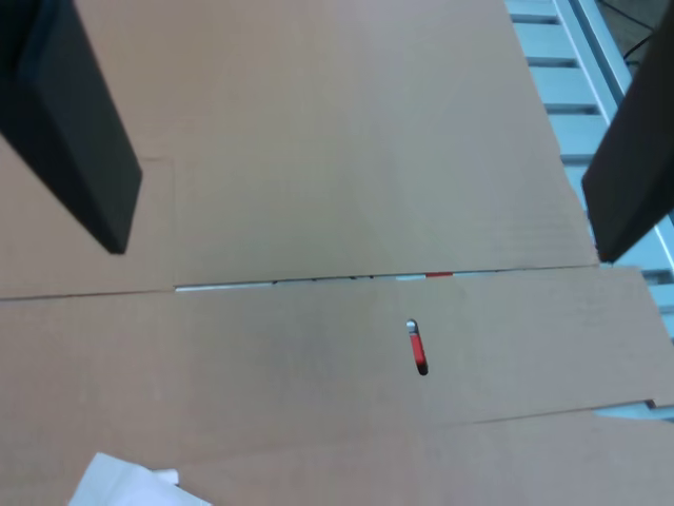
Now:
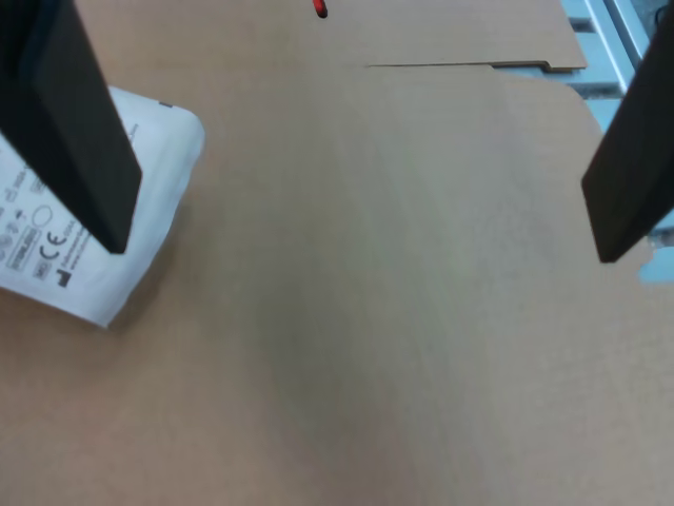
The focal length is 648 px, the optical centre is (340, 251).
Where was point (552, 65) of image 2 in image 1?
[657, 403]
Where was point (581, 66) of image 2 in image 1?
out of view
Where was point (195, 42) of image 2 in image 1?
[308, 416]
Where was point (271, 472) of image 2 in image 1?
out of view
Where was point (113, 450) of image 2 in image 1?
out of view
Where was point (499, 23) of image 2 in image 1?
[600, 359]
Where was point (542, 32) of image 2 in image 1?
[647, 364]
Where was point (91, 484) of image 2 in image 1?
out of view
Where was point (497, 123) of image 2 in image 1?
[599, 478]
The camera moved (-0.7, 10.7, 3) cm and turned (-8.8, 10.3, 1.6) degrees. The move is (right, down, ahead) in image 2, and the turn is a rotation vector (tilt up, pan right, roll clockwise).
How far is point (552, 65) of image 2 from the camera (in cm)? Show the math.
Match in image 1: (657, 403)
Lens distortion: small
Without the rotation = (657, 403) rotated by (8.8, -10.3, -1.6) degrees = (520, 288)
Disparity in y = 288 - 65 = 223 px
Pixels from centre = 288 - 251 = 37 px
Depth = (focal length * move down - pixels from centre * move ahead) / disparity = (648 * 10.7 - 37 * 3) / 223 = (6933.6 - 111) / 223 = 6822.6 / 223 = 30.6 cm
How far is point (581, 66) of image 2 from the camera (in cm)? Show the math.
Match in image 1: out of view, so can't triangulate
Depth by eye ≈ 31.9 cm
